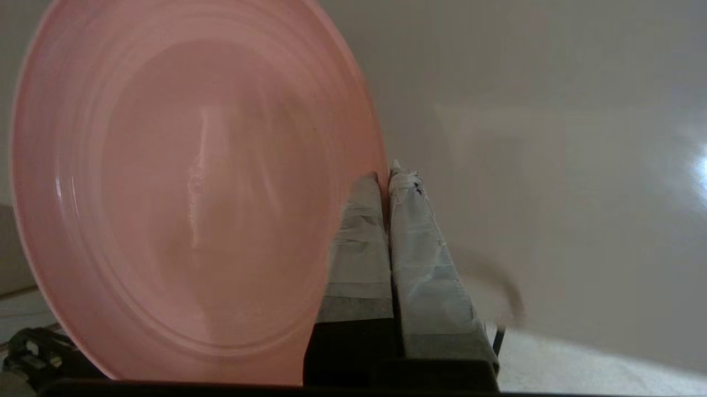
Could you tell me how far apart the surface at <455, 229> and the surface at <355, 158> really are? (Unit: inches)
3

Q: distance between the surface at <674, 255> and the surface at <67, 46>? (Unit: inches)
12

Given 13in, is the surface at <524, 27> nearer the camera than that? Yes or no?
yes

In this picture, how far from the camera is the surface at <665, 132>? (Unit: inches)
6

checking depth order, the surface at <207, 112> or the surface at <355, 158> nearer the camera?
surface at <355, 158>

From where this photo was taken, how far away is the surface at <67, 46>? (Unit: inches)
7

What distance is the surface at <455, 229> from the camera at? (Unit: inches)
8

